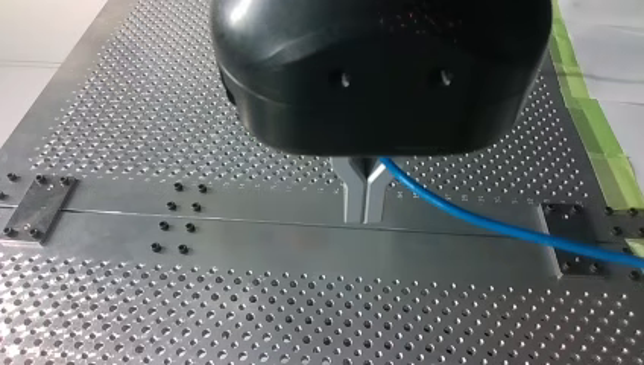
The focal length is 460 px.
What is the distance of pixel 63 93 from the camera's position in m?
0.692

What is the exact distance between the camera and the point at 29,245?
1.705 feet

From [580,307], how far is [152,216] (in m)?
0.483

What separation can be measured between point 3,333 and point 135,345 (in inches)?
5.29

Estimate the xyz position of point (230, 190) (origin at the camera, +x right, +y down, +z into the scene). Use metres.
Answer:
(-0.121, -0.008, 0.575)

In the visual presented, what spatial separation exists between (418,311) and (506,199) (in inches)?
7.72

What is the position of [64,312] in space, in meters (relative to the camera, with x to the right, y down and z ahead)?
(-0.267, 0.117, 0.470)

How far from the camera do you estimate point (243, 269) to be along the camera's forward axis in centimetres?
50.3

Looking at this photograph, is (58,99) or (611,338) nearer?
(611,338)

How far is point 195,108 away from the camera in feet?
2.213

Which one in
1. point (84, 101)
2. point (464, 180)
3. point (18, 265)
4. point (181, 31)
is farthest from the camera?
point (181, 31)

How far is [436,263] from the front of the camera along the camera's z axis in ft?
1.677

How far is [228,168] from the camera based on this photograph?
600 mm

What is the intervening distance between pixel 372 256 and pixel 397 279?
38 millimetres

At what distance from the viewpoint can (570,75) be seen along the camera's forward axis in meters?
0.736

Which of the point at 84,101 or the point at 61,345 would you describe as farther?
the point at 84,101

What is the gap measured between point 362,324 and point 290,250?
0.117 metres

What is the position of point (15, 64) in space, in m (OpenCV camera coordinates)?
(-0.503, -0.214, 0.745)

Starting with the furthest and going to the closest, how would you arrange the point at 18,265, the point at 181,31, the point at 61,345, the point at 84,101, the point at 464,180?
the point at 181,31 > the point at 84,101 > the point at 464,180 > the point at 18,265 > the point at 61,345

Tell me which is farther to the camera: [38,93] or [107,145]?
[38,93]

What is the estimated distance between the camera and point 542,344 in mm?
455

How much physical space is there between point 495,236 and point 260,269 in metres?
0.273

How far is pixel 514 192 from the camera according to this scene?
1.898 feet
